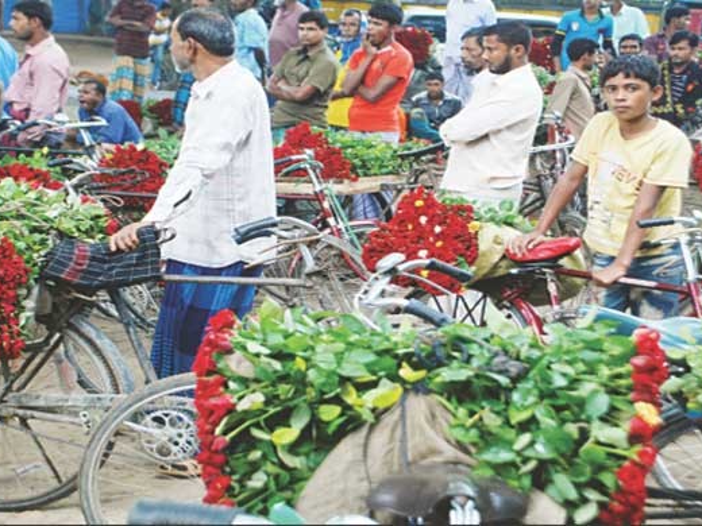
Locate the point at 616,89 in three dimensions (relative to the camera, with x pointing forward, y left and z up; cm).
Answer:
(612, -121, 79)

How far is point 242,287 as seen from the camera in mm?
5855

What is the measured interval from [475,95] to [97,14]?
19.2 m

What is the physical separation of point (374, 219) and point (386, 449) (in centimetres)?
592

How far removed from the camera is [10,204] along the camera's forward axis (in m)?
5.56

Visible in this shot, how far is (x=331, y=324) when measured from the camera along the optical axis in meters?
4.43

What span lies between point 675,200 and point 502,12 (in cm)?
1207

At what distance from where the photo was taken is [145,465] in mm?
5239

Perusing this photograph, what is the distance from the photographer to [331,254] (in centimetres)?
726

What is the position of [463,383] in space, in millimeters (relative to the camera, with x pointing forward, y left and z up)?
(3736, -314, -336)

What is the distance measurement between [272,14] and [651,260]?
43.1 ft

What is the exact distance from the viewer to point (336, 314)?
4.18 meters

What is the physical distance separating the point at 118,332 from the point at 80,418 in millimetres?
1017

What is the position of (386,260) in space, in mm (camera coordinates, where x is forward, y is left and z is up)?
(4679, -125, 7)

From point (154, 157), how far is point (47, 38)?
186 cm

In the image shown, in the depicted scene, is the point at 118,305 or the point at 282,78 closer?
the point at 118,305

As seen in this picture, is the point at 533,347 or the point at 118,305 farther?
the point at 118,305

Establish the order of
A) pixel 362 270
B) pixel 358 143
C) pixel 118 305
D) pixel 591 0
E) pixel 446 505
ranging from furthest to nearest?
pixel 591 0 → pixel 358 143 → pixel 362 270 → pixel 118 305 → pixel 446 505

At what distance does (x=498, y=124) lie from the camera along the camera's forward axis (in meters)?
7.40

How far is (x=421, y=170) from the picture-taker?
10.2 metres

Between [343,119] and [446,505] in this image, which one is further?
[343,119]

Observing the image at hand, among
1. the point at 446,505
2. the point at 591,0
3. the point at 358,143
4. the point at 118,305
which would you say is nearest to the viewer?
the point at 446,505

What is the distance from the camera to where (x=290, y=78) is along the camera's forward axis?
10.8 m
